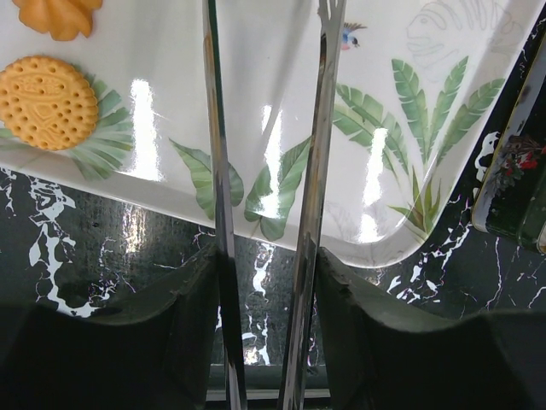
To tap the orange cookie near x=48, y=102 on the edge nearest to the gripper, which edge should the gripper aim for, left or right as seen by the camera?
right
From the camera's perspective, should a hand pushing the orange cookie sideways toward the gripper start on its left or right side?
left
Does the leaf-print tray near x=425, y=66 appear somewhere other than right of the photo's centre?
no
